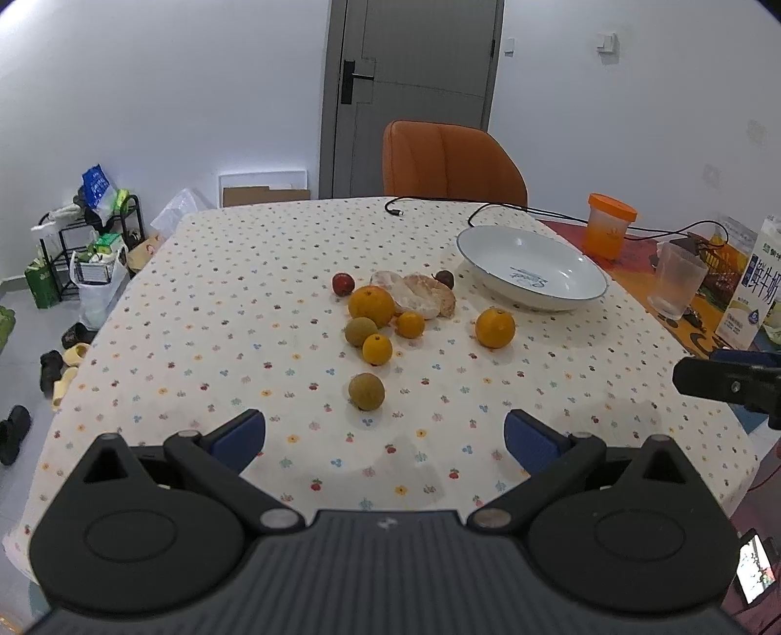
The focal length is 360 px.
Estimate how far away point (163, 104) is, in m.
1.26
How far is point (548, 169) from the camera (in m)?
1.32
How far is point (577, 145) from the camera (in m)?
1.12
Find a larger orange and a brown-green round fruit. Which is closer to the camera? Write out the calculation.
Larger orange: at (372, 303), depth ≈ 32.4 cm
Brown-green round fruit: at (367, 391), depth ≈ 25.2 cm
Compare the depths: 25.2 < 32.4
Closer: brown-green round fruit
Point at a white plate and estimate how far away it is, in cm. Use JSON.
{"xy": [538, 272], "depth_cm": 47.2}
